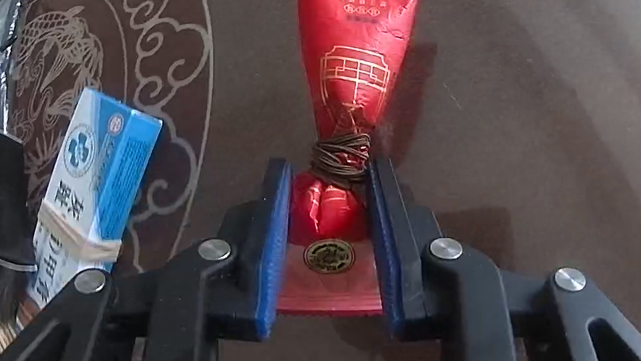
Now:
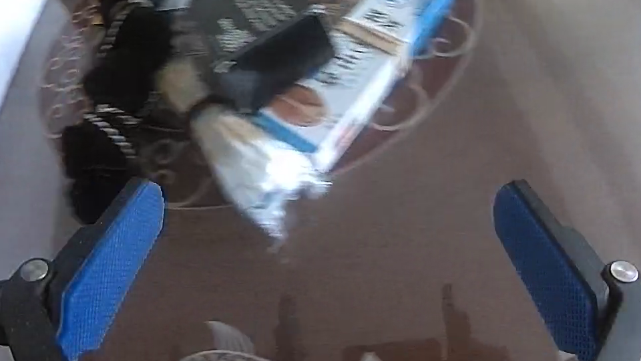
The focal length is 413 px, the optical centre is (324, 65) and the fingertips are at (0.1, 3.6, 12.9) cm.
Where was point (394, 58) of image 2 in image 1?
[79, 259]
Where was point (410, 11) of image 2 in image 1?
[89, 181]
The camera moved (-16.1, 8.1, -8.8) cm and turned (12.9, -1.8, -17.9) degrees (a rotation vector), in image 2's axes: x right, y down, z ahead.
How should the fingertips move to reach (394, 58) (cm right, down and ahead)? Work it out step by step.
In image 1: (79, 259)
Lens distortion: too large to triangulate
Depth by eye ≈ 21.0 cm
Right of the camera = (x − centre x) × depth ÷ focal length = (394 − 324) × 21.0 ÷ 413 = 3.6 cm
Down from the camera = (y − centre y) × depth ÷ focal length = (58 − 65) × 21.0 ÷ 413 = -0.4 cm
From the fingertips = (right, down, depth) − fingertips = (3.6, -0.4, 21.0) − (0.1, 3.6, 12.9) = (3.5, -4.0, 8.1) cm
Would closing now pinch that exact spot? no
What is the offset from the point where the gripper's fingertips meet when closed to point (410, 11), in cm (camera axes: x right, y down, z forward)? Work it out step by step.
In image 1: (89, 181)
Lens distortion: too large to triangulate
Depth by eye ≈ 23.1 cm
Right of the camera = (x − centre x) × depth ÷ focal length = (410 − 324) × 23.1 ÷ 413 = 4.8 cm
Down from the camera = (y − centre y) × depth ÷ focal length = (11 − 65) × 23.1 ÷ 413 = -3.0 cm
From the fingertips = (right, down, depth) − fingertips = (4.8, -3.0, 23.1) − (0.1, 3.6, 12.9) = (4.7, -6.6, 10.2) cm
Would closing now pinch that exact spot? no
